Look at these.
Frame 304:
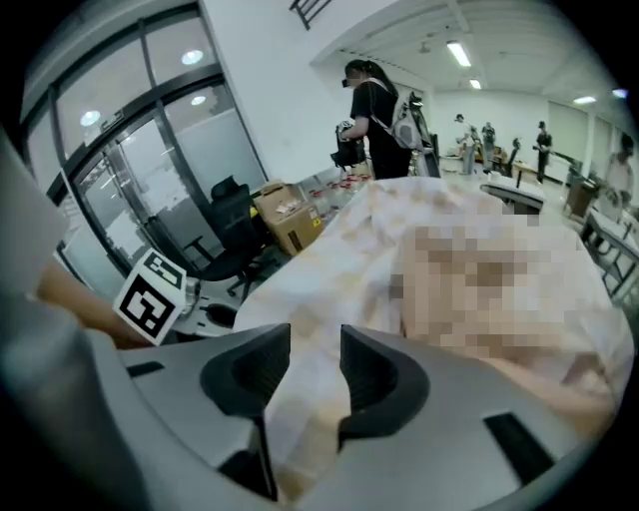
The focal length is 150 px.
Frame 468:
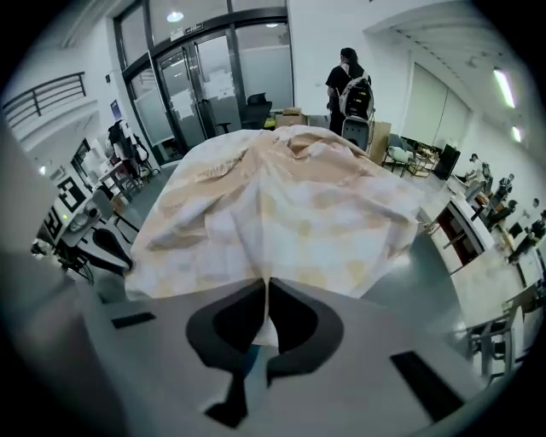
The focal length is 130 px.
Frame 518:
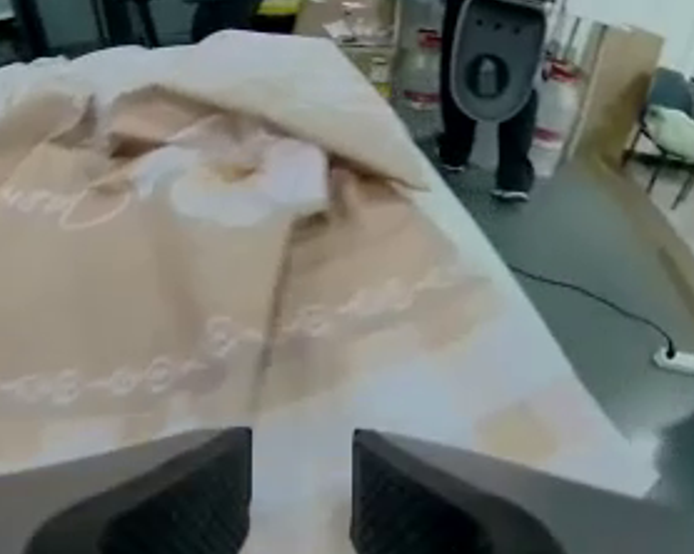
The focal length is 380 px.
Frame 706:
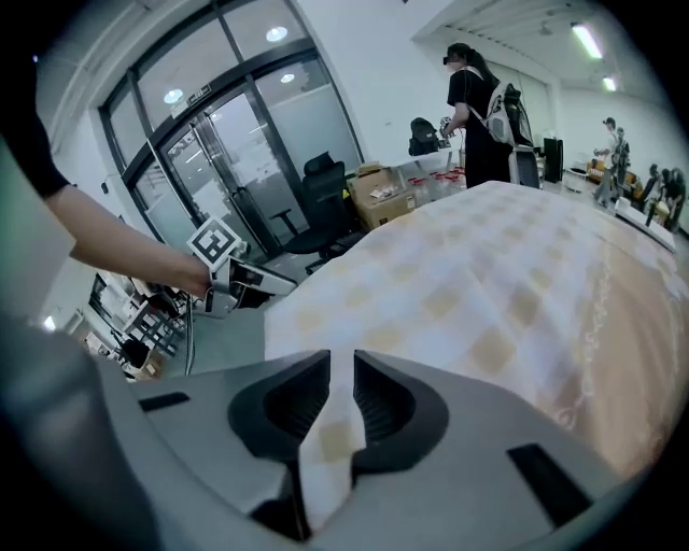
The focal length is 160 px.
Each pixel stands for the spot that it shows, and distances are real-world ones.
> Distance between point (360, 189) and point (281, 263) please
around 1.50 meters
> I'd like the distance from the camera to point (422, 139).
around 1.27 meters
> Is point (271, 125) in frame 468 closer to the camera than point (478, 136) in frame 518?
no
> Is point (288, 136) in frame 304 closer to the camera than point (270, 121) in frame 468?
yes
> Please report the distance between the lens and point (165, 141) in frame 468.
around 2.45 meters
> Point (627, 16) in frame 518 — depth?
around 1.85 meters
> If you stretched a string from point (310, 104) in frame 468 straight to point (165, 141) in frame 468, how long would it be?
around 3.42 meters
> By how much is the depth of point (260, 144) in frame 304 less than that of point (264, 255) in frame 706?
0.89 meters
